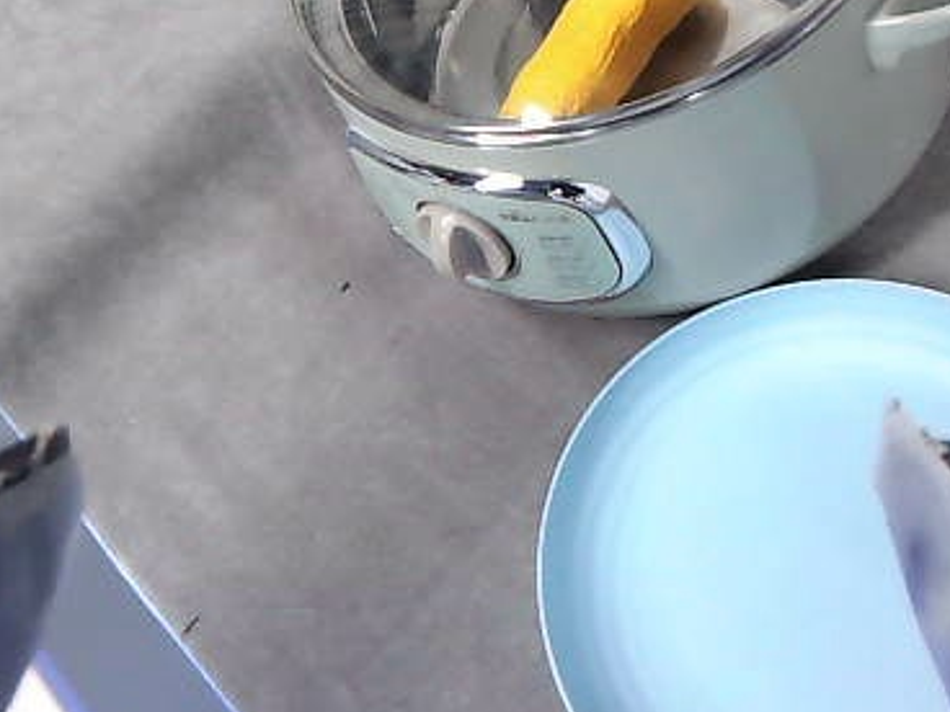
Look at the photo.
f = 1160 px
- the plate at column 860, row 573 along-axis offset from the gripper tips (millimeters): 201
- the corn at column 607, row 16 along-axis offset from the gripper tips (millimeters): 333
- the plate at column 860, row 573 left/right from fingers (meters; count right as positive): 0.122
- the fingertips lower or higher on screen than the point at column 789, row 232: lower
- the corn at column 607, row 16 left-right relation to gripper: right
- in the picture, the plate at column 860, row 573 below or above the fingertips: below
